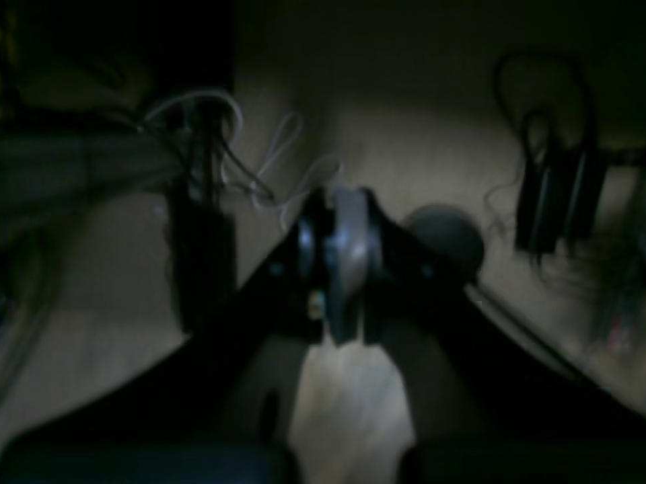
The camera is separated from the spot at pixel (x=328, y=29) by 450 millimetres.
The camera sees the spot at pixel (x=529, y=86) at a depth of 473 millimetres.
Relative to the camera, the spot at pixel (x=319, y=144) sits at a depth of 483 millimetres.
The estimated depth of the spot at pixel (x=535, y=33) from the camera is 458 millimetres.
Relative to the camera, the spot at pixel (x=383, y=23) sits at a depth of 449 millimetres.
The spot at pixel (x=529, y=54) is at a depth of 463 millimetres.
